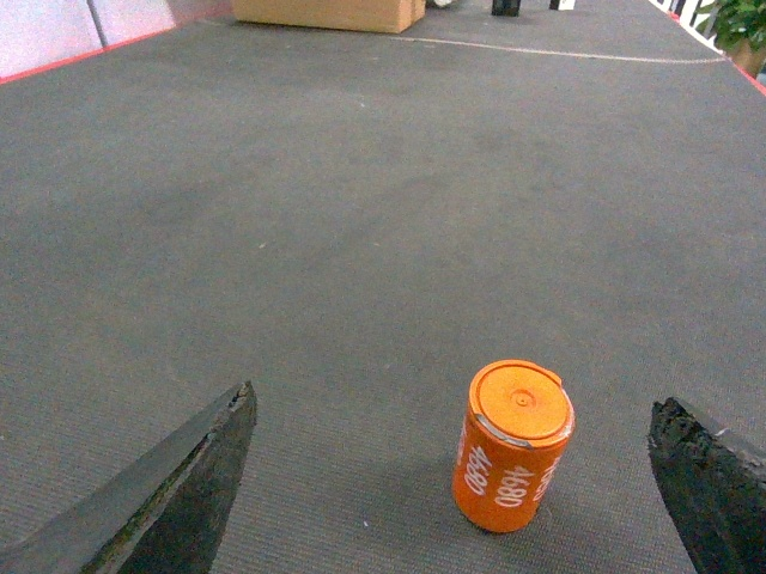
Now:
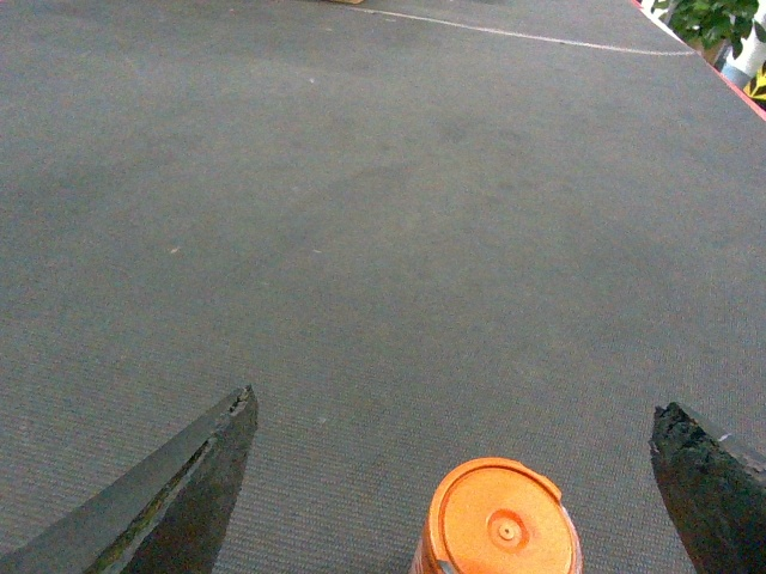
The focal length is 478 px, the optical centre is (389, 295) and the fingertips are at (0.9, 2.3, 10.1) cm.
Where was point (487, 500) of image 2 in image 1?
[509, 384]
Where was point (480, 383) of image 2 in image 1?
[512, 341]
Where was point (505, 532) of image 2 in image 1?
[521, 400]
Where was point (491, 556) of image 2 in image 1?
[510, 412]
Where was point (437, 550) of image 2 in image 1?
[475, 409]
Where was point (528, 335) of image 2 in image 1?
[552, 306]
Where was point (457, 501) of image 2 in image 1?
[488, 383]
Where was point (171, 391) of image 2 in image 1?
[271, 346]
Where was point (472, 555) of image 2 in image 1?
[498, 411]
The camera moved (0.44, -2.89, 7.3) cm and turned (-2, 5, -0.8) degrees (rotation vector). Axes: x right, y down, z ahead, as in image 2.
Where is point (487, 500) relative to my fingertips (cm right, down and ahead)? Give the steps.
In image 1: (509, 384)
Lens distortion: small
Corrected for the turn = (509, 384) rotated by (2, -5, 0.8) degrees = (464, 367)
Parallax in y = 367 - 500 = -133 px
Pixels from centre = 367 - 295 = 72 px
Depth = (focal length × move down - pixels from centre × move ahead) / parallax = (478 × (-2.89) - 72 × 7.3) / (-133) = (-1381.42 - 525.6) / (-133) = -1907.02 / (-133) = 14.3 cm
Right of the camera = (x - centre x) × depth / focal length = (487 - 389) × 14.3 / 478 = 2.9 cm
Down from the camera = (y - centre y) × depth / focal length = (500 - 295) × 14.3 / 478 = 6.1 cm
Offset = (right, down, depth) - fingertips = (2.9, 6.1, 14.3) - (0.9, 2.3, 10.1) = (2.0, 3.8, 4.2) cm
Is that point where the fingertips would close? no
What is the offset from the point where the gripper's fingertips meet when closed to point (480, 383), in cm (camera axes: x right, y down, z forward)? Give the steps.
In image 1: (512, 341)
Lens distortion: small
Corrected for the turn = (512, 341) rotated by (2, -5, 0.8) degrees = (468, 325)
Parallax in y = 325 - 383 = -58 px
Pixels from centre = 325 - 295 = 30 px
Depth = (focal length × move down - pixels from centre × move ahead) / parallax = (478 × (-2.89) - 30 × 7.3) / (-58) = (-1381.42 - 219) / (-58) = -1600.42 / (-58) = 27.6 cm
Right of the camera = (x - centre x) × depth / focal length = (480 - 389) × 27.6 / 478 = 5.3 cm
Down from the camera = (y - centre y) × depth / focal length = (383 - 295) × 27.6 / 478 = 5.1 cm
Offset = (right, down, depth) - fingertips = (5.3, 5.1, 27.6) - (0.9, 2.3, 10.1) = (4.4, 2.8, 17.5) cm
Is that point where the fingertips would close? no
